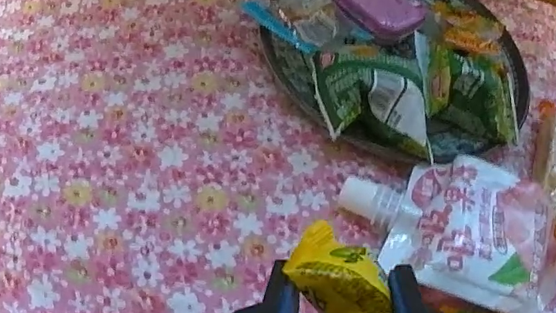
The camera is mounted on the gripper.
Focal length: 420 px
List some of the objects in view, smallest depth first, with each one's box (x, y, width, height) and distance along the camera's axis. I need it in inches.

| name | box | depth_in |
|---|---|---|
| green snack packet | [313, 45, 119, 117] | 7.5 |
| green snack packet | [425, 44, 94, 99] | 8.7 |
| orange snack packet | [432, 1, 72, 54] | 10.1 |

